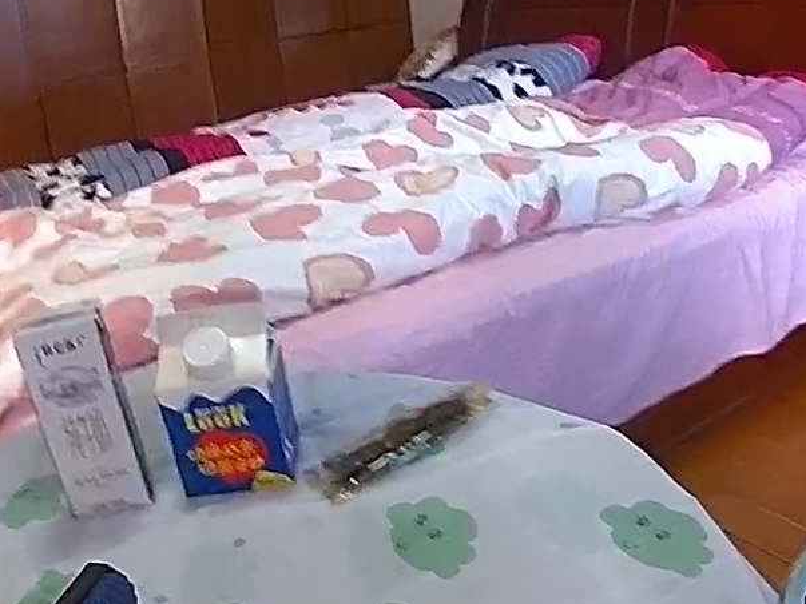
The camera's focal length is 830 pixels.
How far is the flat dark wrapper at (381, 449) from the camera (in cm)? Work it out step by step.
True size ~ 12.2 cm
Endpoints: (319, 480), (488, 397)
Size in the image = sqrt((488 - 319)**2 + (480 - 397)**2) = 188 px
Depth = focal length * true size / size in the image = 830 * 12.2 / 188 = 53.9 cm
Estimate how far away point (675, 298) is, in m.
1.47
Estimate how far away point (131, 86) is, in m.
3.23
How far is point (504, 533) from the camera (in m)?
0.43
